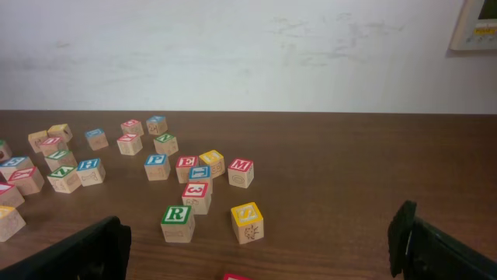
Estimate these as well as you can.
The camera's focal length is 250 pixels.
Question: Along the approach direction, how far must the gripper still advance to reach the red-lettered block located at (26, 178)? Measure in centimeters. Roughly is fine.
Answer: 25 cm

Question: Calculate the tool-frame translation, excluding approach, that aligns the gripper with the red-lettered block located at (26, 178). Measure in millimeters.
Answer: 336 mm to the left, 141 mm down

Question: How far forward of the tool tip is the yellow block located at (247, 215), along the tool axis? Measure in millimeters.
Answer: 158 mm

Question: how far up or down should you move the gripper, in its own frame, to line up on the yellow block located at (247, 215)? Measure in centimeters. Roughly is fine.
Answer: 13 cm down

